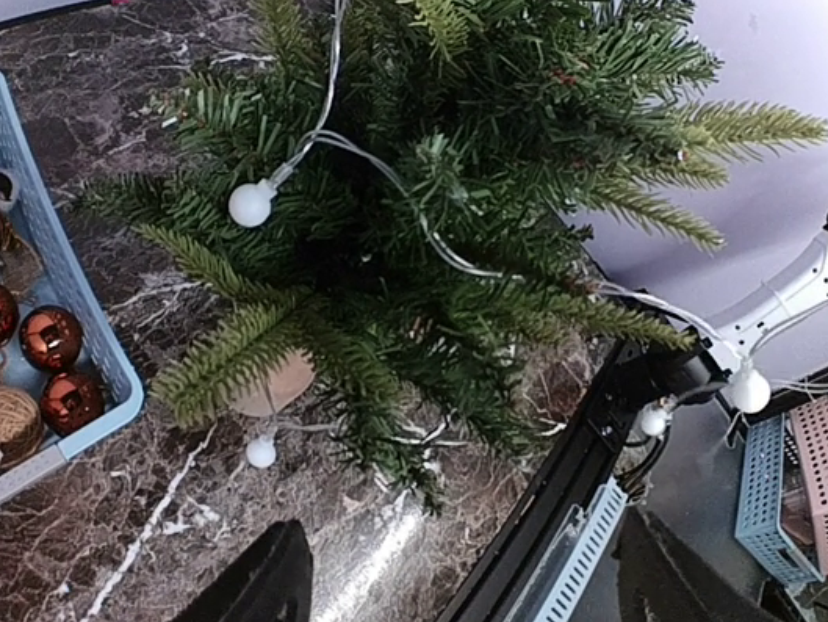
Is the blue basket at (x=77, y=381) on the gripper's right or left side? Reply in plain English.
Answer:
Measured against the claw, the blue basket at (x=77, y=381) lies left.
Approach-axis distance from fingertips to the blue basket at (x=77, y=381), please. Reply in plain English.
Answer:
Ignoring sideways offset, the blue basket at (x=77, y=381) is ahead of the fingertips along the approach axis by 16.6 centimetres.
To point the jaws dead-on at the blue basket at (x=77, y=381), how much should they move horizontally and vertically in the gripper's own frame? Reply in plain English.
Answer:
The sideways and vertical offset from the gripper's axis to the blue basket at (x=77, y=381) is 24.9 centimetres left and 10.1 centimetres down.
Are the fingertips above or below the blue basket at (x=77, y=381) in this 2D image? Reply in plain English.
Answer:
In the 2D image, the fingertips are below the blue basket at (x=77, y=381).
